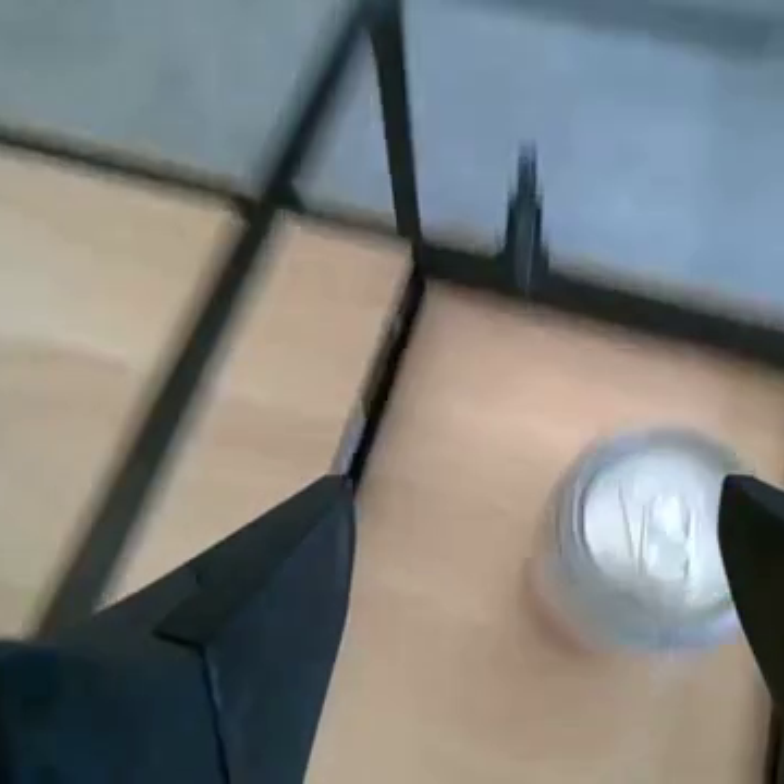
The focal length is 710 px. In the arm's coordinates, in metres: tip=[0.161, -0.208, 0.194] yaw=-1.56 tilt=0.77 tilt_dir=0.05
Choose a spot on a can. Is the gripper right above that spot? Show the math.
Can: pixel (632, 589)
Where the gripper would land: (519, 635)
Error right in the image ≈ 0.027 m
Error up in the image ≈ 0.001 m
Image right, in the arm's axes = (cos(yaw), sin(yaw)) = (cos(-1.56), sin(-1.56)) = (0.011, -1.000)
Image up, in the arm's axes = (-sin(yaw), cos(yaw)) = (1.000, 0.011)
Move = error right × image right + error up × image up = 0.027 × (0.011, -1.000) + 0.001 × (1.000, 0.011) = (0.001, -0.027) m
New position = tip + move = (0.161, -0.208) + (0.001, -0.027) = (0.162, -0.235) m
Length of the move = √(0.001² + (-0.027)²) = 0.027 m
Lined up (within 0.02 m)? 0.027 ≥ 0.02, so no
